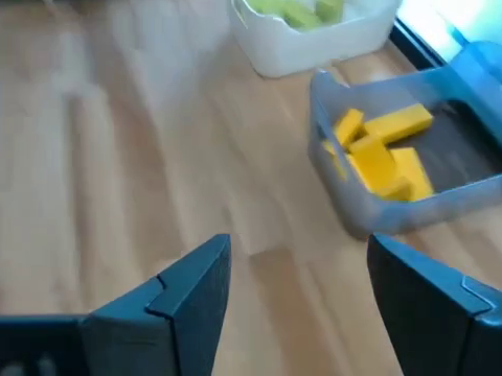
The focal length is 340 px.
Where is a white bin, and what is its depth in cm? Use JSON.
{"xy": [283, 50], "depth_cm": 37.0}
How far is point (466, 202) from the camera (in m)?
0.269
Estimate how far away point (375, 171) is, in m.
0.306
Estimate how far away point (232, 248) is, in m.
0.289
